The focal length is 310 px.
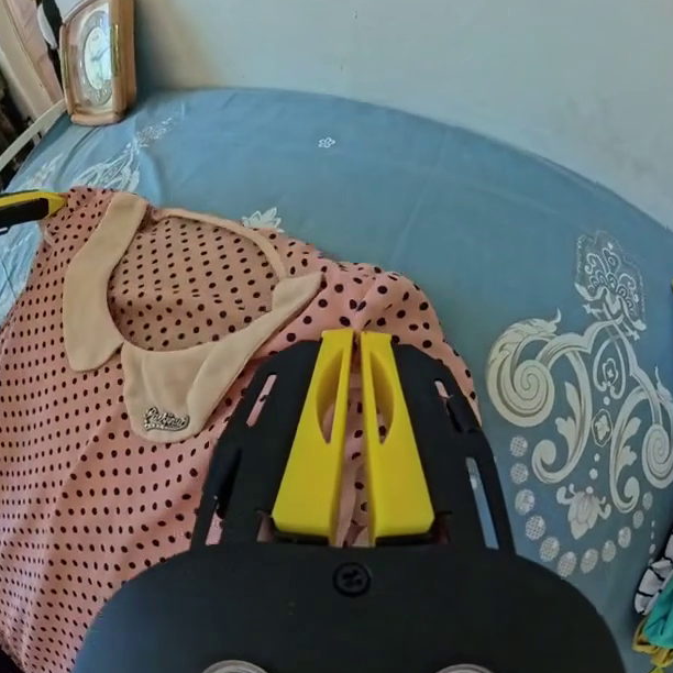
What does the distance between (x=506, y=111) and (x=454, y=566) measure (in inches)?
18.54

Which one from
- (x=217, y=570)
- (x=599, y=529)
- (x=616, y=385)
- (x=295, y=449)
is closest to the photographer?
(x=217, y=570)

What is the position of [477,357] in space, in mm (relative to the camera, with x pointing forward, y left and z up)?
(232, -113, -17)

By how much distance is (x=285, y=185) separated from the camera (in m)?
0.33

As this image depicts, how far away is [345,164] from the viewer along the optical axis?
1.087ft

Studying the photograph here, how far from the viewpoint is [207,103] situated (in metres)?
0.45

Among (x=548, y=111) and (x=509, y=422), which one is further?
(x=548, y=111)

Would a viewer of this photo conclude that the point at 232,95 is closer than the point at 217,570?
No

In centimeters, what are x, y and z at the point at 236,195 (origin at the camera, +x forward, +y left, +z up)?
(33.0, 11.6, 16.4)

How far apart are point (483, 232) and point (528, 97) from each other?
21.8 centimetres

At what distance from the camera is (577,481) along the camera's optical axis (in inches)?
7.17

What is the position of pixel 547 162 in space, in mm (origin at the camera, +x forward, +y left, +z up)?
(320, -281, 237)

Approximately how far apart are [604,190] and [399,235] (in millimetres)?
323

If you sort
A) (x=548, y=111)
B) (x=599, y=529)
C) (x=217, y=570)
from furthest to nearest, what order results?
(x=548, y=111) > (x=599, y=529) > (x=217, y=570)

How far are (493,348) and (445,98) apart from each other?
13.77 inches

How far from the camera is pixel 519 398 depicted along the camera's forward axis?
0.705 feet

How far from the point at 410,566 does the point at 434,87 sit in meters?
0.49

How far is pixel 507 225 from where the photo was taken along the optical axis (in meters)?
0.28

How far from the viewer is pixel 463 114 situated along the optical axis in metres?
0.34

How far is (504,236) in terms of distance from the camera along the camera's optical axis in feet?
0.90

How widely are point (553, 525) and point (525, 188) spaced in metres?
0.35

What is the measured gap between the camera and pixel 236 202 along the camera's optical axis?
12.78 inches

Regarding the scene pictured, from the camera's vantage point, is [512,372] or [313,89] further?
[313,89]
